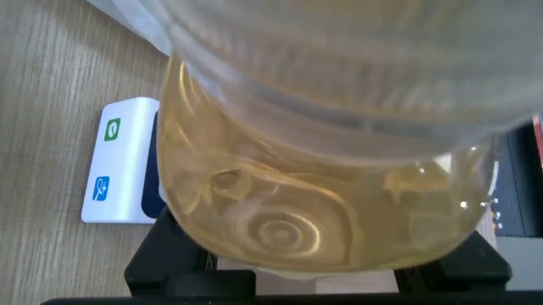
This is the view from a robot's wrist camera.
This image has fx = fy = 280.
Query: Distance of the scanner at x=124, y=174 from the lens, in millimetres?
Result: Looks like 188 millimetres.
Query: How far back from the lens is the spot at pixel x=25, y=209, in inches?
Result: 7.0 inches.
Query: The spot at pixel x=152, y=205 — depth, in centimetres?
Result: Looks like 19.1 centimetres.
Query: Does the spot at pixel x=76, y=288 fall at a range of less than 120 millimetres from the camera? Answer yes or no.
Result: No.
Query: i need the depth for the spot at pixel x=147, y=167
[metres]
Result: I'd estimate 0.193 metres.
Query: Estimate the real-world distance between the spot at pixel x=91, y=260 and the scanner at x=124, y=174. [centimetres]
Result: About 7.6 centimetres apart.
